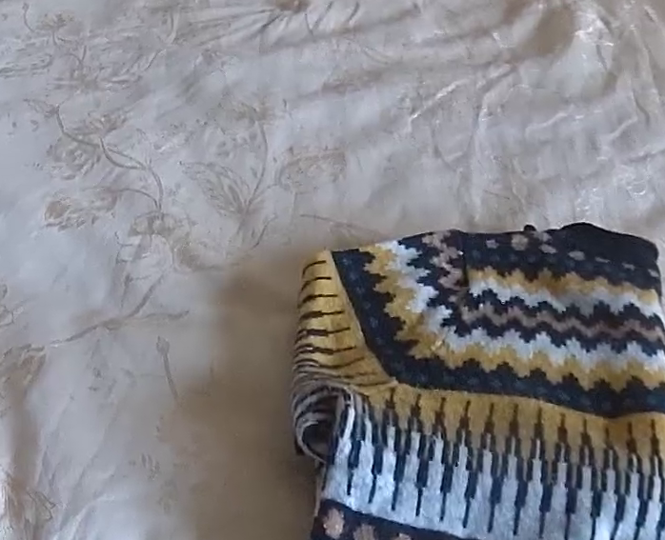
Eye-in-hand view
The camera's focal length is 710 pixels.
[INFO] additional distance the surface at column 579, row 80 beyond the surface at column 102, row 325: 216 millimeters
[INFO] additional distance the surface at column 206, row 66 beyond the surface at column 242, row 352: 229 millimeters
[INFO] additional distance the surface at column 342, row 93 beyond the surface at column 2, row 215: 111 millimeters
[INFO] distance from the surface at column 579, row 80 to the surface at column 242, row 352: 443 millimeters
[INFO] distance between the surface at column 2, row 215 and the surface at column 206, row 66: 243 millimeters
[INFO] the surface at column 227, row 481 camera distance: 349 millimeters
[INFO] point-to-point distance the surface at column 342, row 93–the surface at column 102, row 325: 297 millimeters
